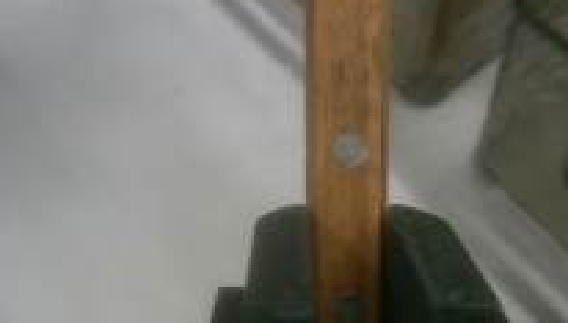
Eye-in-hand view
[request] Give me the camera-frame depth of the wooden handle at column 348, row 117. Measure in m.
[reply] Approximately 0.088 m
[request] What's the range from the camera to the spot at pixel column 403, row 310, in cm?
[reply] Approximately 7.9 cm
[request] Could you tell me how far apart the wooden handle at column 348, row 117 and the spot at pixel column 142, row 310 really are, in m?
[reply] Approximately 0.137 m
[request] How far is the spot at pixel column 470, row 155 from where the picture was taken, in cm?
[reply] Approximately 21.7 cm
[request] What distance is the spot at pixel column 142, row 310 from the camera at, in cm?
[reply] Approximately 19.9 cm
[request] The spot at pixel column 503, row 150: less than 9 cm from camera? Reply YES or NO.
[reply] NO
